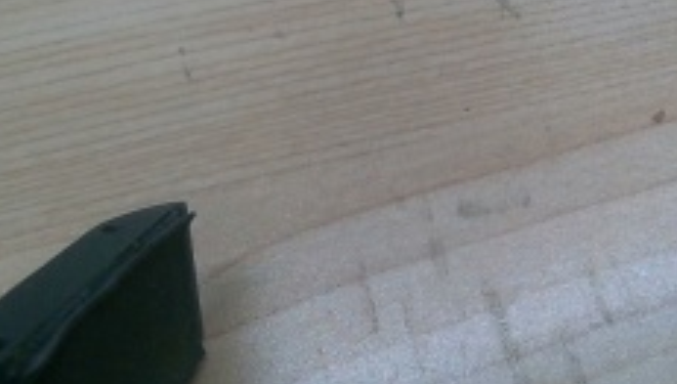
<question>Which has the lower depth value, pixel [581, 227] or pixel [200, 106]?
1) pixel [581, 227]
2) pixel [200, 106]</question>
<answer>1)</answer>
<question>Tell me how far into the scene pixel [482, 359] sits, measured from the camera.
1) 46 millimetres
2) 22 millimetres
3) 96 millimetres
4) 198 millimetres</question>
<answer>3)</answer>
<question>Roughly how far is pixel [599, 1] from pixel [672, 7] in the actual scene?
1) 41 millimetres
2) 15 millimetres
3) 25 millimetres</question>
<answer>2)</answer>
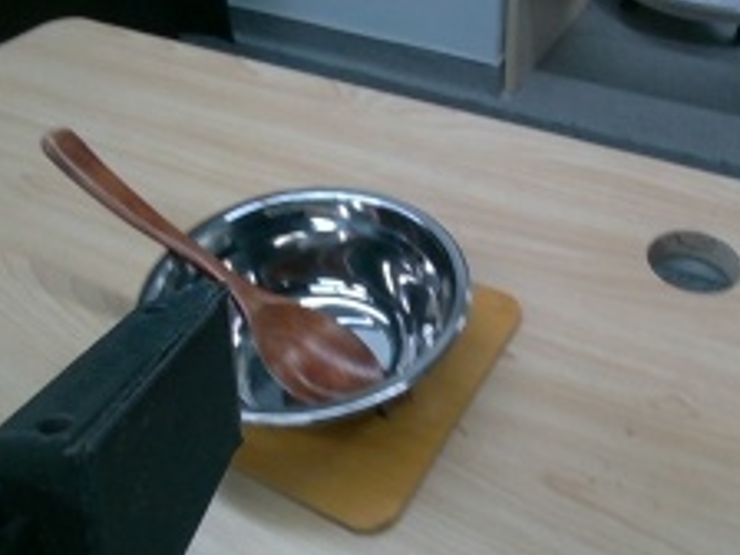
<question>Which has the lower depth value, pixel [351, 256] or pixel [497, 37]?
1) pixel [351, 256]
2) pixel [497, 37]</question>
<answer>1)</answer>
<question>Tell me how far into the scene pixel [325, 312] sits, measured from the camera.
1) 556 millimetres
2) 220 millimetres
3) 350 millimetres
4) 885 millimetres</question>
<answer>3)</answer>
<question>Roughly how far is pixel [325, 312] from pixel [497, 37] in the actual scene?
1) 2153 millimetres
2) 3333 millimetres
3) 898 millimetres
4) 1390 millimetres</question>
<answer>4)</answer>
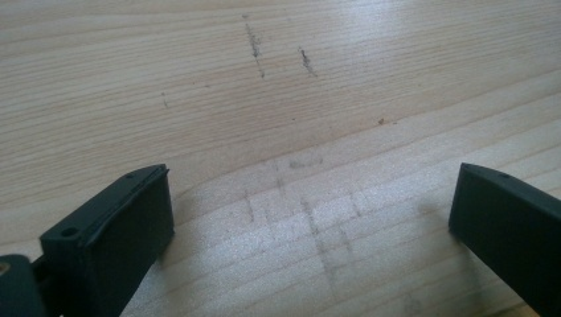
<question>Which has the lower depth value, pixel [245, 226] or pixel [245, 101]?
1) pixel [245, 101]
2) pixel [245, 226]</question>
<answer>2)</answer>
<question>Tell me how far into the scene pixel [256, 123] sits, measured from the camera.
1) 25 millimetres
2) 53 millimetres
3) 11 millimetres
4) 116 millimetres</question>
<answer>4)</answer>
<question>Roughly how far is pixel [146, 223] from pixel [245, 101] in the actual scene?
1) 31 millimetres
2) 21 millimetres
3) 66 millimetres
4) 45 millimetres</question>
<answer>3)</answer>
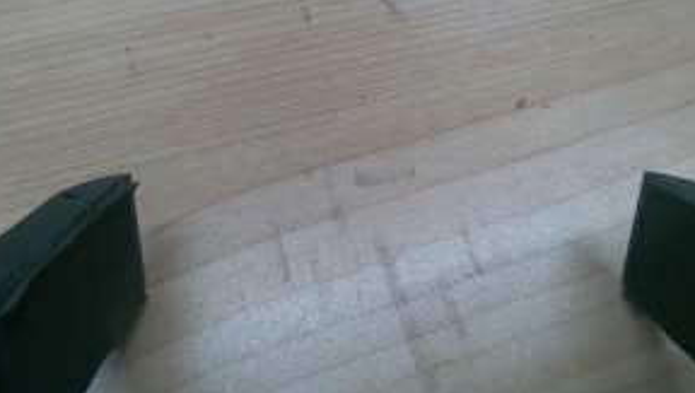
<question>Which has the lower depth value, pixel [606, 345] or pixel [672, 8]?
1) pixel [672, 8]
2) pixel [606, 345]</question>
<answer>2)</answer>
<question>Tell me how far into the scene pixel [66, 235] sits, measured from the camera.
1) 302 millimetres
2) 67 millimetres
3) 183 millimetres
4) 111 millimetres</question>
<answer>2)</answer>
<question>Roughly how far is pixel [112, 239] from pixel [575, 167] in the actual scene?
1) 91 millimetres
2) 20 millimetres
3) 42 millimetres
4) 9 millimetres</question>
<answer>1)</answer>
